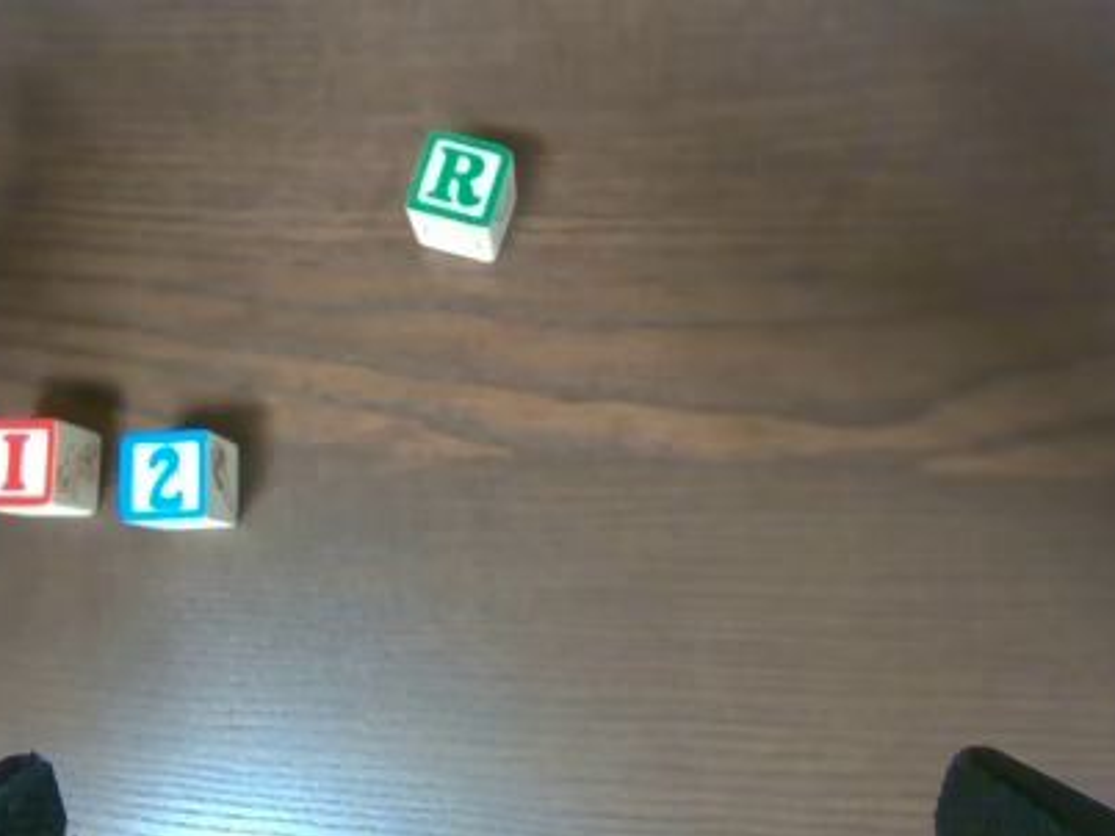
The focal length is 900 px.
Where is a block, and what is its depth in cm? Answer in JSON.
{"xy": [460, 192], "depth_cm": 29.8}
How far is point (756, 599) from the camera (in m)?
0.304
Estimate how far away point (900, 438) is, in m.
0.306
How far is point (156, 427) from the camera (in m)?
0.327
